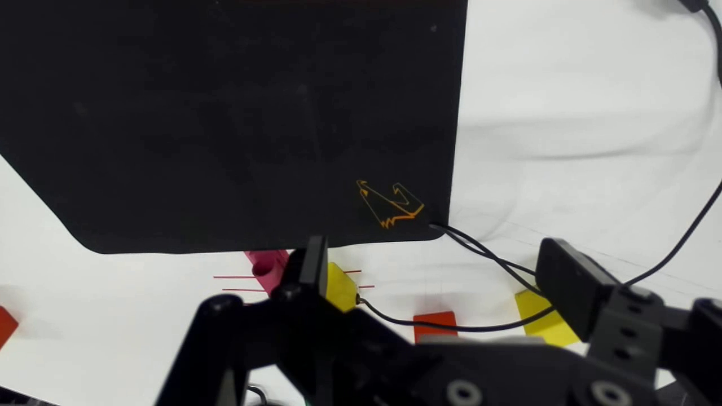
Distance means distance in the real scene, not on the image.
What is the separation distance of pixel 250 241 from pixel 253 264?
0.131ft

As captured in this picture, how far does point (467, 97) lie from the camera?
292 mm

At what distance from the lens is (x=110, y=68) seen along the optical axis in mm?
281

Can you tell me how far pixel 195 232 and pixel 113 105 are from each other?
140 mm

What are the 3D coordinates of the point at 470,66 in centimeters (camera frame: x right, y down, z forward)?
(7.3, -9.3, 27.7)

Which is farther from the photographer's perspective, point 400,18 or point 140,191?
point 140,191

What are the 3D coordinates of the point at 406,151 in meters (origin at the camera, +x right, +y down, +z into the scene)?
(0.036, -0.043, 0.324)

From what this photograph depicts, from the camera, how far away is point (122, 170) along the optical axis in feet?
1.129

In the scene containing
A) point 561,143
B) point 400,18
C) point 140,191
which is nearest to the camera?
point 400,18

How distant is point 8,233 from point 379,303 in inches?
15.59

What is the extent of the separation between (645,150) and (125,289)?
54.2 centimetres

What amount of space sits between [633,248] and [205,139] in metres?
0.406

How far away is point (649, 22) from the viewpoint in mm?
254

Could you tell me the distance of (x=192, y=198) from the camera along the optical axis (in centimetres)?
36.5

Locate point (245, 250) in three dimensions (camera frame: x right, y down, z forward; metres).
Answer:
(-0.118, 0.045, 0.414)

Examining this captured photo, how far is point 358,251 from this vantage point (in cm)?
41.7

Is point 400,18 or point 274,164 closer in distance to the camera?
point 400,18

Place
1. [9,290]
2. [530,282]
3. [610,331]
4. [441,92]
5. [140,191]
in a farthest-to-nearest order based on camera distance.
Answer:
[9,290]
[530,282]
[140,191]
[441,92]
[610,331]

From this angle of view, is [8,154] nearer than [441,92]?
No

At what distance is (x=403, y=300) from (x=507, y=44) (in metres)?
0.307

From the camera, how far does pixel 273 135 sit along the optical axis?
31.4cm

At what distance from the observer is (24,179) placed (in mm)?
359

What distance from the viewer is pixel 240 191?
1.169ft
